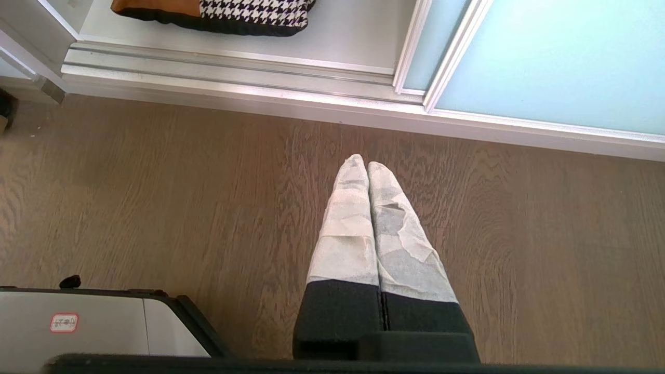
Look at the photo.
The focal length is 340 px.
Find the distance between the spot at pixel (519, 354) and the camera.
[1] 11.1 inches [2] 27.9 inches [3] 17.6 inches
[2] 27.9 inches

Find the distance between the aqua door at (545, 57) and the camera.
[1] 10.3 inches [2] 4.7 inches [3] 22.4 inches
[3] 22.4 inches

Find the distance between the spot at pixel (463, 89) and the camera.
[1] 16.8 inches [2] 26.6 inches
[2] 26.6 inches

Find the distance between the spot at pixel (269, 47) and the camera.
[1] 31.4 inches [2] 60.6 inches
[1] 31.4 inches

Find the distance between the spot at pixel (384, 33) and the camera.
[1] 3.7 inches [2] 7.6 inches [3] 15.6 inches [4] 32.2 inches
[4] 32.2 inches

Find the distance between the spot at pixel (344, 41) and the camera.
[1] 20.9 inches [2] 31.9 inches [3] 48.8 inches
[2] 31.9 inches

